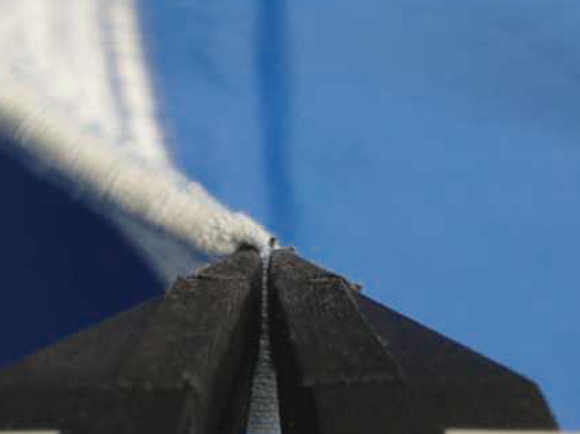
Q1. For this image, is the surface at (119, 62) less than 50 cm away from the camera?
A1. Yes

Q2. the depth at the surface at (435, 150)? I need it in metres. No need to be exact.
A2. 0.33 m from the camera.

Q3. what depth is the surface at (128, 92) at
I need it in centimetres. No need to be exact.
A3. That's 31 cm.

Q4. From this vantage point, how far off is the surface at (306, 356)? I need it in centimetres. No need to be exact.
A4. I'd say 10 cm.

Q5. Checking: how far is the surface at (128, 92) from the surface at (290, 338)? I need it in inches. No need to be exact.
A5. Somewhere around 8 in.

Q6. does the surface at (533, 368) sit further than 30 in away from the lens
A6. No

